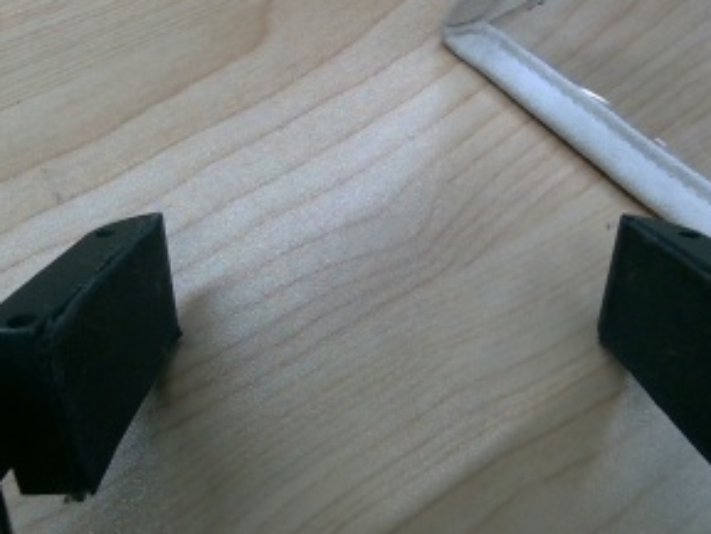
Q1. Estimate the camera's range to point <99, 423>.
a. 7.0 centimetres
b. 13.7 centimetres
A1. a

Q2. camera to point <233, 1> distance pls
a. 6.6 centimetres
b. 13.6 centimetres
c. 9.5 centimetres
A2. b

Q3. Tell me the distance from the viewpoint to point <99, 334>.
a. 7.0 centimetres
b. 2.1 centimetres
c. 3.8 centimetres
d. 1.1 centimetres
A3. a

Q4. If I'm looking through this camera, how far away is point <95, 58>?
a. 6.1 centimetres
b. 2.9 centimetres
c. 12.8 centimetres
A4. c

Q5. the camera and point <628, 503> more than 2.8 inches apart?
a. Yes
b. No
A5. a

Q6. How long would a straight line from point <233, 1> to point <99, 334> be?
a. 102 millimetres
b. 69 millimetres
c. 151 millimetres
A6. a

